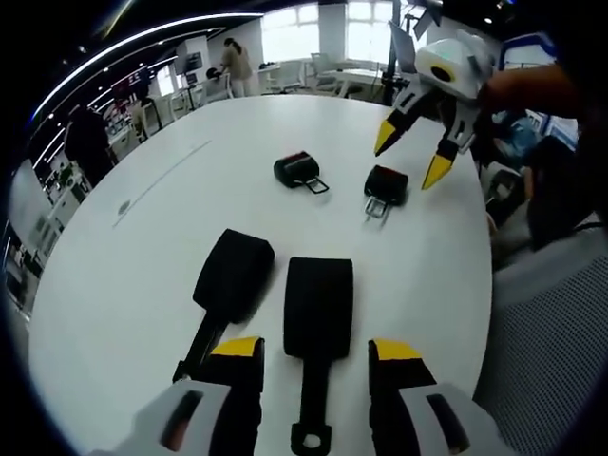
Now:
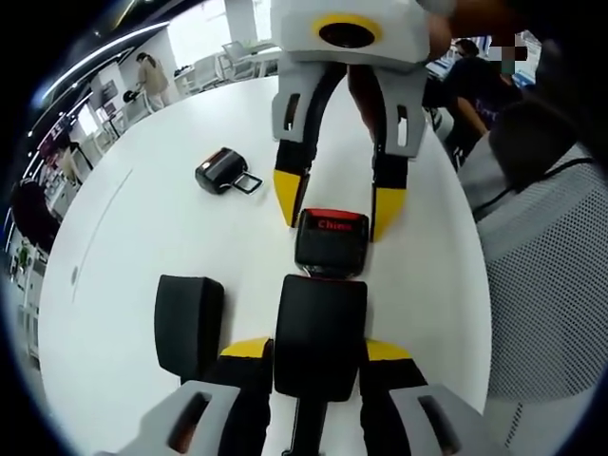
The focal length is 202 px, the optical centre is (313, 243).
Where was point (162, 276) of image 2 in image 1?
[227, 230]
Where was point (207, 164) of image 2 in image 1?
[286, 160]
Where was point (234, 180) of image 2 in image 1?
[306, 180]
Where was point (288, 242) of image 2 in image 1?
[337, 241]
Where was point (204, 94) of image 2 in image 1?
[289, 97]
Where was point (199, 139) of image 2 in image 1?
[280, 136]
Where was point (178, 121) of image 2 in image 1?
[261, 114]
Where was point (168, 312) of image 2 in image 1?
[222, 257]
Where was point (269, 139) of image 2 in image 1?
[342, 156]
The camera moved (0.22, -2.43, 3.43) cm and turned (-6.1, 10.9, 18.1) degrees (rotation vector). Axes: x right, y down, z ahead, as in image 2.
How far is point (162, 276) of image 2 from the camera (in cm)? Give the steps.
Same point in image 1: (227, 230)
Lens distortion: too large to triangulate
Depth ≈ 12.3 cm
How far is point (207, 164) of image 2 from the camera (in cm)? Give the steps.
Same point in image 1: (286, 160)
Lens distortion: too large to triangulate
Depth ≈ 18.8 cm
